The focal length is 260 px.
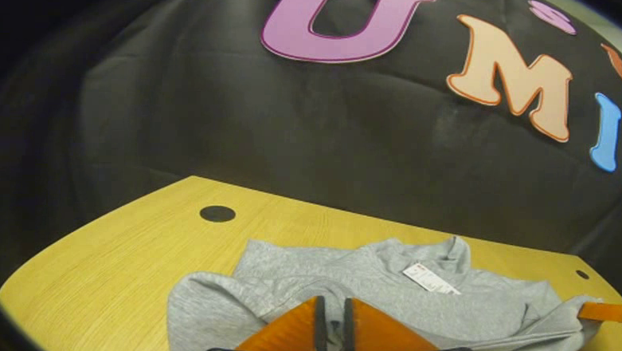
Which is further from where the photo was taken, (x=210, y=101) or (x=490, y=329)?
(x=210, y=101)

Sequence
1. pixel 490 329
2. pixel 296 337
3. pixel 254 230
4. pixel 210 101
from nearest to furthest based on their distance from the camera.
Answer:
pixel 296 337, pixel 490 329, pixel 254 230, pixel 210 101

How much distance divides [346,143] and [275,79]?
0.20 meters

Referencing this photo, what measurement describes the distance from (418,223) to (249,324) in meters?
0.45

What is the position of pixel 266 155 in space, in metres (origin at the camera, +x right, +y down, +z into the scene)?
(-0.090, -0.047, 0.506)

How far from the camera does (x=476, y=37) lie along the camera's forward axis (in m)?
0.36

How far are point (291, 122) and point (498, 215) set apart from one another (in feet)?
1.63

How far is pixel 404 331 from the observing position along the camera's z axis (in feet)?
0.28

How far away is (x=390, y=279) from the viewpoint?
27.0 centimetres

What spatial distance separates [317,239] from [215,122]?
0.35 meters

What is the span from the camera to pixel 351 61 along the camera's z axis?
1.402 ft

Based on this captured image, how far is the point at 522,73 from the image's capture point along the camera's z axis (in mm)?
364

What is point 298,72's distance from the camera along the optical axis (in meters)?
0.45

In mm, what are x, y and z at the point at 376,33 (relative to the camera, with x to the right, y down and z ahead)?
(108, -305, 394)

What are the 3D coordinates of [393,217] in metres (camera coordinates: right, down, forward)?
(0.177, 0.100, 0.517)

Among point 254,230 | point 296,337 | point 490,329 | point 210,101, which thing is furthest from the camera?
point 210,101

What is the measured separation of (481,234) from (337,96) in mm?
462

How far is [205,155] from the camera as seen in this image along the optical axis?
0.54 m

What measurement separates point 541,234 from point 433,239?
1.039ft

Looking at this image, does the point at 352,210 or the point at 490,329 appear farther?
the point at 352,210

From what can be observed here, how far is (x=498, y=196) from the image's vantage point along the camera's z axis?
0.44 m

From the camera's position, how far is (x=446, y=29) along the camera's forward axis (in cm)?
37.4

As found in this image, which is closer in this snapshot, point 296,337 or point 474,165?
point 296,337
